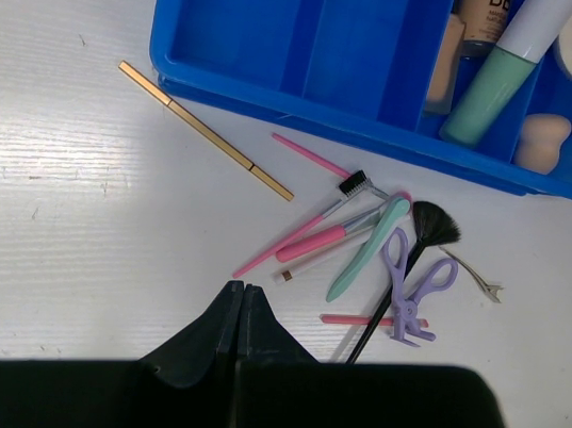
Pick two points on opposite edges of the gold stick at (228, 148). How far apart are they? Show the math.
Real size ~ 15.3 cm
Opposite edges: (120, 64), (291, 198)
Apparent size = sqrt((291 - 120)**2 + (198 - 64)**2) = 217 px
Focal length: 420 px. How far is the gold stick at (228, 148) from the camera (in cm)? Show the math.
Distance from the camera = focal length * real size / apparent size = 420 * 15.3 / 217 = 29.6 cm
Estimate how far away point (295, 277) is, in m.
0.344
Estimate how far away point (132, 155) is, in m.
0.295
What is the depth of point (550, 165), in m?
0.350
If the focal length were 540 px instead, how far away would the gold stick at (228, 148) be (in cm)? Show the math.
Distance from the camera = focal length * real size / apparent size = 540 * 15.3 / 217 = 38.1 cm
